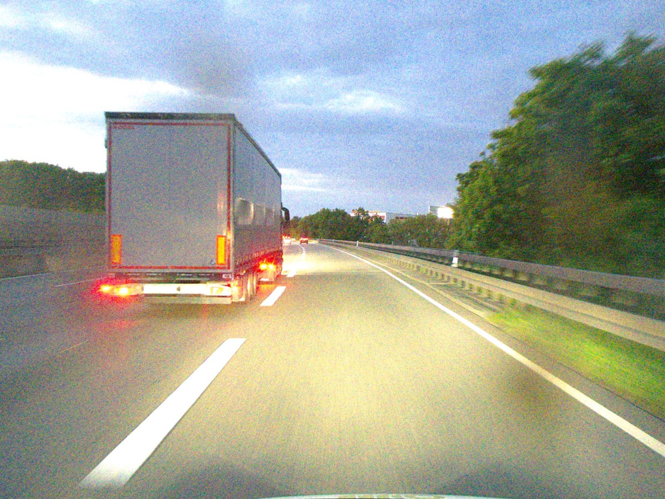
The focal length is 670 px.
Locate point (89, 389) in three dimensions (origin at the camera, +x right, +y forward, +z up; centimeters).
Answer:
(-255, 715, -140)

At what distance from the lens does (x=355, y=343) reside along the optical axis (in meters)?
10.3

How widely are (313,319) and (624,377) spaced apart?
7.05 metres

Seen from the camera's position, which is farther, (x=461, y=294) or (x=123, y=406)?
(x=461, y=294)

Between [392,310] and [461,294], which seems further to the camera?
[461,294]

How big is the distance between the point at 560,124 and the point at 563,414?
21.7m

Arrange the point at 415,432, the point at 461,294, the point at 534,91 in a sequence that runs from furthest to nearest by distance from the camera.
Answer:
the point at 534,91
the point at 461,294
the point at 415,432

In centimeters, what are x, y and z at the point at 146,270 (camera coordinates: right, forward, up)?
(-331, 1210, -36)

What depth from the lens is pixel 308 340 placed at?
1055cm

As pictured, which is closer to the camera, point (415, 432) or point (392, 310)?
point (415, 432)

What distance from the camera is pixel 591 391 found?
23.0ft

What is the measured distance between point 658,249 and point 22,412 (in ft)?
42.9

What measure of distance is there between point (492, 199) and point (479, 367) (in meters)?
25.8

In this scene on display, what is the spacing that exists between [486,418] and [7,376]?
17.7ft

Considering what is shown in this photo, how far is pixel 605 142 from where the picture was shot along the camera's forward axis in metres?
24.7

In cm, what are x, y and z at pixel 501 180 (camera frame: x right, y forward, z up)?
(828, 3270, 323)

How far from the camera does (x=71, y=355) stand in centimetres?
919

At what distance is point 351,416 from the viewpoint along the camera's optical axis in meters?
6.00

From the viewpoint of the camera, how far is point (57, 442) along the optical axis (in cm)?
522

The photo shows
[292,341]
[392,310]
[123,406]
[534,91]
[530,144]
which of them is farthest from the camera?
[530,144]

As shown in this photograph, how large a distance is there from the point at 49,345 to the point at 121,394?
3786mm

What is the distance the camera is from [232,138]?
13.3m

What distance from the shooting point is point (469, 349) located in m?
9.82
